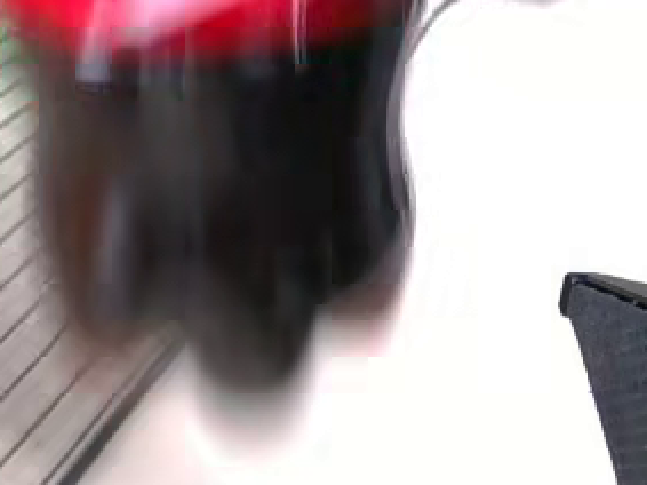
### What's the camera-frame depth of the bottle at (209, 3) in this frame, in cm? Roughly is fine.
about 10 cm

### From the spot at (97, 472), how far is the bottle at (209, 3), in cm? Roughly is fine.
about 16 cm

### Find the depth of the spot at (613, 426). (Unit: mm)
about 102 mm

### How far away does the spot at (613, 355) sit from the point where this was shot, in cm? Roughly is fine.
about 10 cm

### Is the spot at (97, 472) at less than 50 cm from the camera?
yes

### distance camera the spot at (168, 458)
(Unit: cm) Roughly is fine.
about 24 cm

